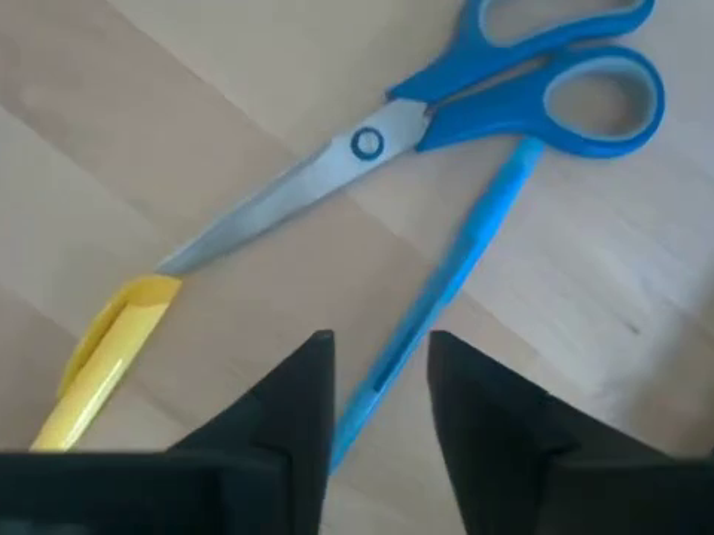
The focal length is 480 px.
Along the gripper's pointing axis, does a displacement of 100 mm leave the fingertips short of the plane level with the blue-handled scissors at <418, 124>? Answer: no
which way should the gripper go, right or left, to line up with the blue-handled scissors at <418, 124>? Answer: right
